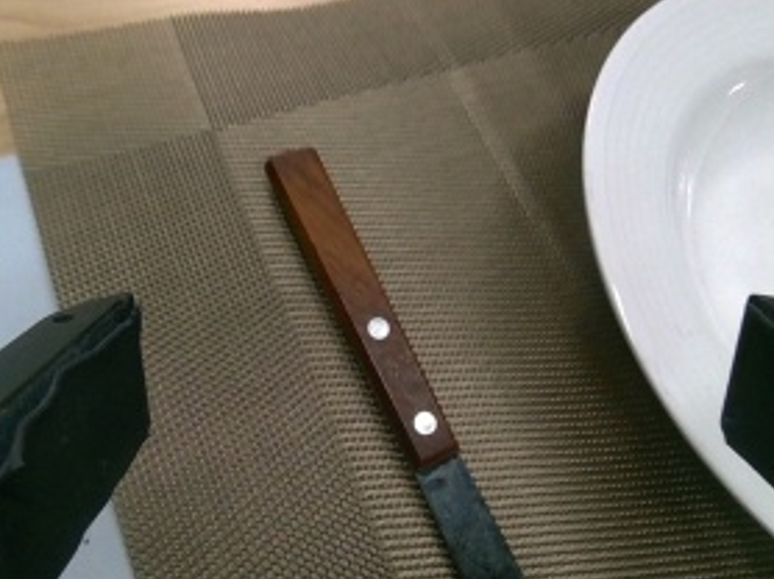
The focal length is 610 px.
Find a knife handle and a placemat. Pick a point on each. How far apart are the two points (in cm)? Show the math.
Knife handle: at (318, 221), depth ≈ 17.3 cm
Placemat: at (424, 76), depth ≈ 21.3 cm
Offset across the image ≈ 6.6 cm
Depth offset = 21.3 - 17.3 = 4.0 cm
Distance = sqrt(offset across the image^2 + depth offset^2) = sqrt(6.6^2 + 4.0^2) = 7.7 cm
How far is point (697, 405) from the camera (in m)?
0.139
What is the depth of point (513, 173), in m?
0.202
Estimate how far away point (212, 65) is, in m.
0.203
